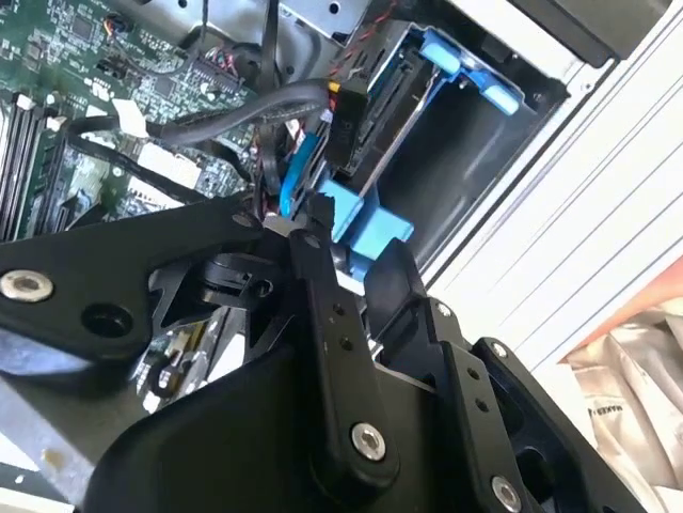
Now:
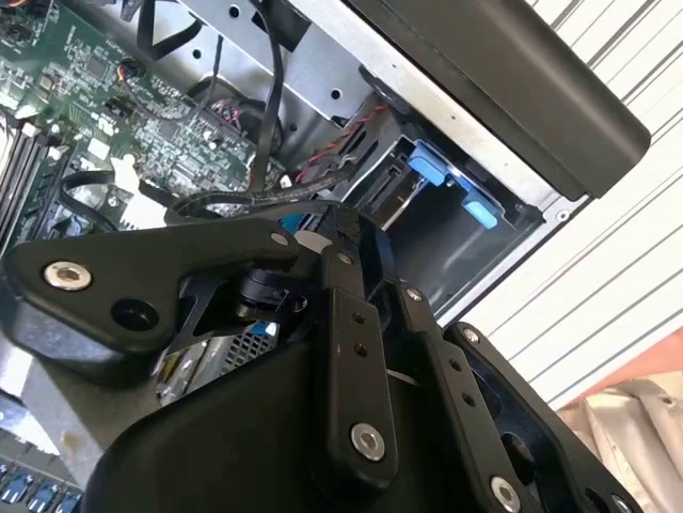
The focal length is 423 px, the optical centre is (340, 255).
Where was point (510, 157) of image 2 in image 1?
[528, 26]
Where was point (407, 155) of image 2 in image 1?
[418, 48]
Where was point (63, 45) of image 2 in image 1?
[45, 8]
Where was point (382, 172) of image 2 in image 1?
[393, 73]
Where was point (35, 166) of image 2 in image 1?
[36, 140]
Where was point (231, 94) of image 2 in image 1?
[223, 41]
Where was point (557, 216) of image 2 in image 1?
[582, 87]
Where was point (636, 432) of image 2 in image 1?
[665, 358]
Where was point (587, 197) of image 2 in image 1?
[612, 61]
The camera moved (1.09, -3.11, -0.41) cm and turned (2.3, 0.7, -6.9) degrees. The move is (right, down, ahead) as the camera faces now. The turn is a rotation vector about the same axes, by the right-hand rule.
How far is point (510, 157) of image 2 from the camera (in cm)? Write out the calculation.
In image 1: (528, 26)
Lens distortion: small
Corrected for the turn = (528, 26) rotated by (-2.3, -0.7, 6.9) degrees = (543, 72)
Shift in y = 72 - 157 = -85 px
Pixels from centre = 72 - 255 = -183 px
Depth = (focal length · move down - pixels from centre · move ahead) / shift = (423 · (-3.11) - (-183) · (-0.41)) / (-85) = (-1315.53 - 75.03) / (-85) = -1390.56 / (-85) = 16.4 cm
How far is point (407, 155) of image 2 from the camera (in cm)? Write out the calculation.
In image 1: (418, 48)
Lens distortion: small
Corrected for the turn = (418, 48) rotated by (-2.3, -0.7, 6.9) degrees = (434, 79)
Shift in y = 79 - 155 = -76 px
Pixels from centre = 79 - 255 = -176 px
Depth = (focal length · move down - pixels from centre · move ahead) / shift = (423 · (-3.11) - (-176) · (-0.41)) / (-76) = (-1315.53 - 72.16) / (-76) = -1387.69 / (-76) = 18.3 cm
